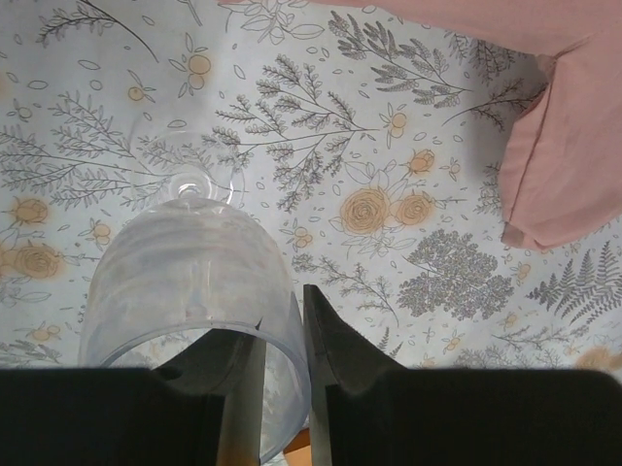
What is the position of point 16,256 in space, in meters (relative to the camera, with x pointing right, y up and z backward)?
(-0.205, -0.016, -0.277)

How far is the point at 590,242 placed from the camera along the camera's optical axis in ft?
1.306

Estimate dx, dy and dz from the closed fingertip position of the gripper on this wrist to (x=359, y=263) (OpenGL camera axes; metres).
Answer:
(0.048, -0.005, -0.199)

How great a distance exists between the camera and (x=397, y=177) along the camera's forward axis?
1.040 feet

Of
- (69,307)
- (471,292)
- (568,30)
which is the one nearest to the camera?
(568,30)

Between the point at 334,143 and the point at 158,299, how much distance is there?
0.685 feet

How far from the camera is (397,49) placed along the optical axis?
0.272 metres

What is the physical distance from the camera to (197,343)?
0.286 feet

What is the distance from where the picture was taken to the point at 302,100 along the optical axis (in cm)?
27.3

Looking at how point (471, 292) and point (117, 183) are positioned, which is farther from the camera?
point (471, 292)

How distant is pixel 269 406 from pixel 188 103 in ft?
0.643

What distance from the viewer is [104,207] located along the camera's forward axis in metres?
0.276

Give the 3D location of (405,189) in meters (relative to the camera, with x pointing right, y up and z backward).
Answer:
(0.072, 0.033, -0.324)

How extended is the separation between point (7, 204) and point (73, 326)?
0.107 metres

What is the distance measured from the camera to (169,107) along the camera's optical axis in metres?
0.256

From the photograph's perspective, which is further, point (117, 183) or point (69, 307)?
point (69, 307)

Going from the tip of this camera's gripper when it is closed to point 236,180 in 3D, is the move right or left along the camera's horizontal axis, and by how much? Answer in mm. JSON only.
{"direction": "left", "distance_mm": 43}

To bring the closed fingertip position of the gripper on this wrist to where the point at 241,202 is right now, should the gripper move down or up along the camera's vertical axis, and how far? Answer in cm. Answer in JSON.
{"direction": "up", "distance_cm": 4.2}

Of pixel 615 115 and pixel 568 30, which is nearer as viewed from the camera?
pixel 568 30

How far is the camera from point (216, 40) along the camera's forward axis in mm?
244

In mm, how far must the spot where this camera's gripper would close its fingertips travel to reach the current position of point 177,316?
52

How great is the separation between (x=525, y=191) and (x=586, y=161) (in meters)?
0.060

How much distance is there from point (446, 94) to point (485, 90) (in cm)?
3.0

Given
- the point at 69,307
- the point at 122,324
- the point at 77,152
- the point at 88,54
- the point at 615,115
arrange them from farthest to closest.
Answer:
the point at 69,307 → the point at 615,115 → the point at 77,152 → the point at 88,54 → the point at 122,324

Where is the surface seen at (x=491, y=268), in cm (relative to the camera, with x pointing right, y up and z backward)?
(16.3, -3.2, -38.4)

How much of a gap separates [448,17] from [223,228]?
0.158 m

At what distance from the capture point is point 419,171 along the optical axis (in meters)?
0.319
